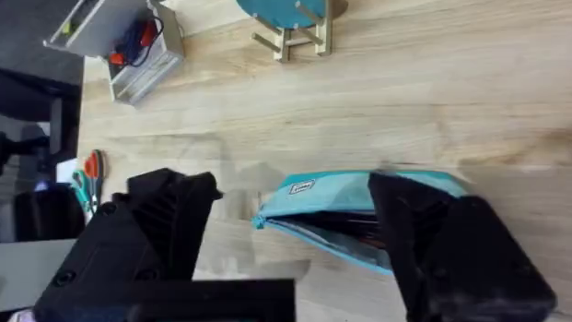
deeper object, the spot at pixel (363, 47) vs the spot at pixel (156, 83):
The spot at pixel (156, 83)
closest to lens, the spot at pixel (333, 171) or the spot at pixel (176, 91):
The spot at pixel (333, 171)
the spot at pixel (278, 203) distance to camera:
375 mm
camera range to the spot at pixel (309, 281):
445 mm
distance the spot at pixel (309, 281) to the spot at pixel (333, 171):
155 mm
